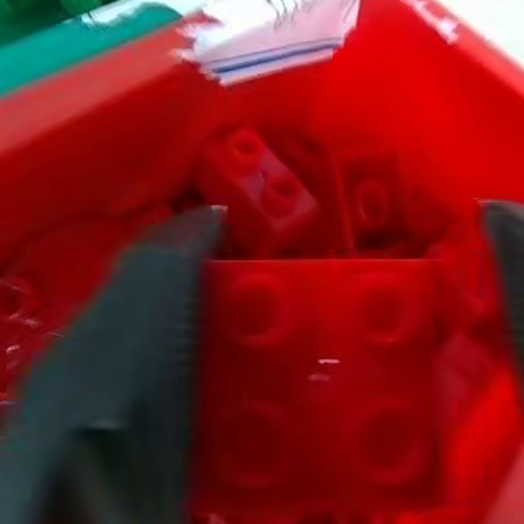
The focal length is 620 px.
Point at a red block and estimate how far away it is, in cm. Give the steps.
Position in the image: (317, 358)
Edges: (317, 509), (321, 261)
Size in the image = √((321 - 317)² + (509 - 261)²) = 248 px
Actual size ≈ 3.3 cm
Distance = focal length × actual size / size in the image = 620 × 3.3 / 248 = 8.2 cm
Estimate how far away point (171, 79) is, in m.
0.126
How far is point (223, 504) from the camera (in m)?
0.082
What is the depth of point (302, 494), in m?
0.083
